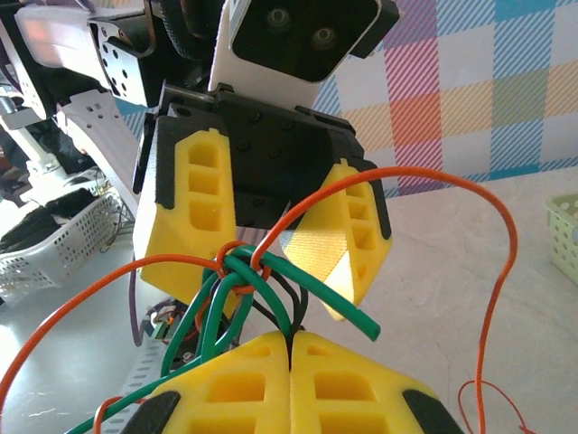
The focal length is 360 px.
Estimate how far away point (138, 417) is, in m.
0.06
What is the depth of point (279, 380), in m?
0.07
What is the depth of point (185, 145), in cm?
12.3
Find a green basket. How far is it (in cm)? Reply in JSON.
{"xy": [563, 207], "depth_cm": 40.2}
